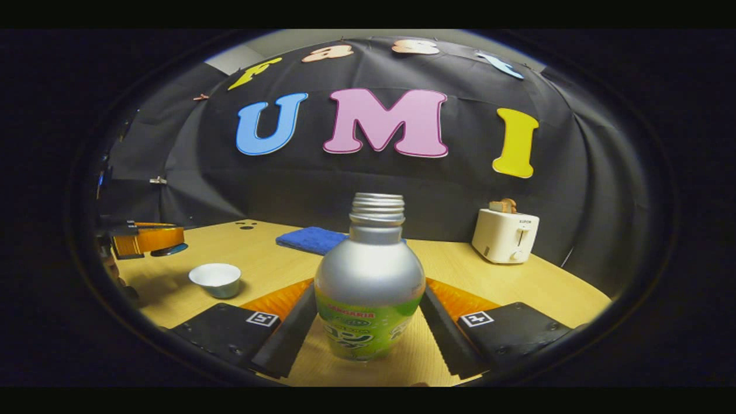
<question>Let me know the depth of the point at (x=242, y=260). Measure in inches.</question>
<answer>13.3 inches</answer>
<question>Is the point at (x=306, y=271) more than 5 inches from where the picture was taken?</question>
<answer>yes</answer>
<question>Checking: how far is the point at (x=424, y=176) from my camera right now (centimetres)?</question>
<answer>53.0 centimetres</answer>
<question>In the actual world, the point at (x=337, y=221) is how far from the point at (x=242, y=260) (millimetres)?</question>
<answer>345 millimetres</answer>
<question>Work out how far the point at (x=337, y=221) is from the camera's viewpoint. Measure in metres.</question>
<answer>0.619 metres</answer>
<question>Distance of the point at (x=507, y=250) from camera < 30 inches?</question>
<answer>yes</answer>
